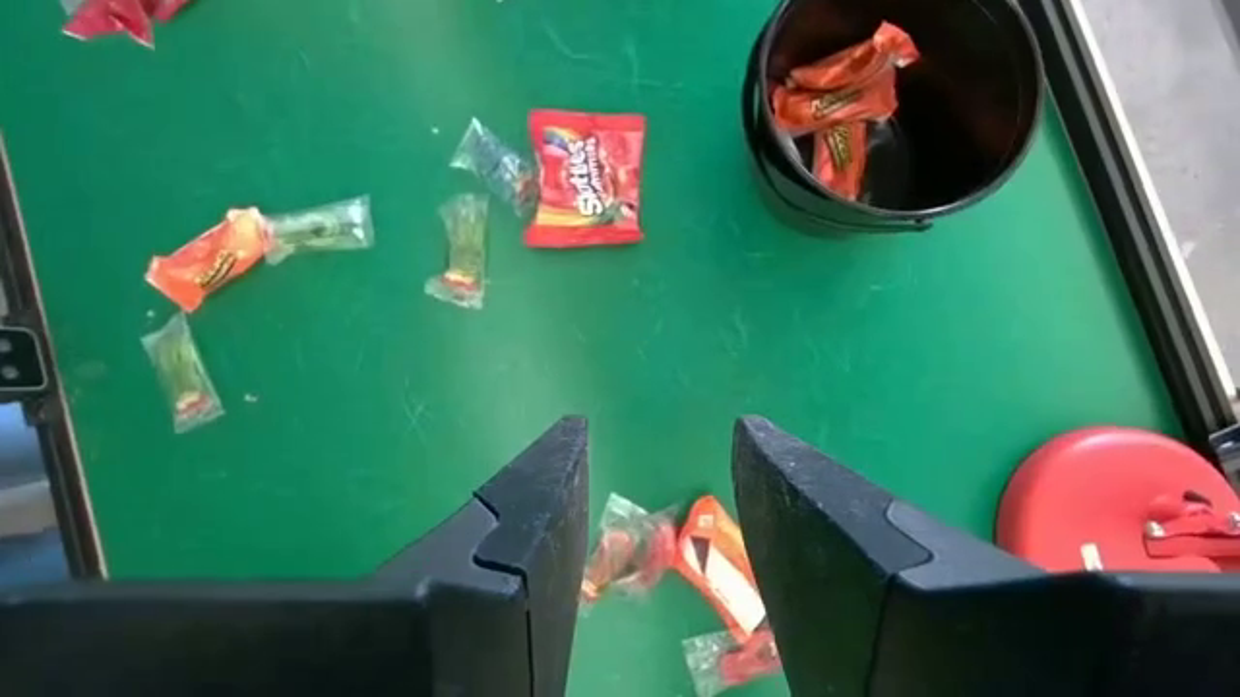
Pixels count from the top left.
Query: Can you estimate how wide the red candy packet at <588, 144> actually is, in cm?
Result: 6.6 cm
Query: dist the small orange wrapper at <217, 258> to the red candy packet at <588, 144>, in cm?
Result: 25.9 cm
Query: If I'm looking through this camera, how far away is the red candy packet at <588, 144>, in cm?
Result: 42.6 cm
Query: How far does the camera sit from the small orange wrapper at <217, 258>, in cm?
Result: 41.8 cm
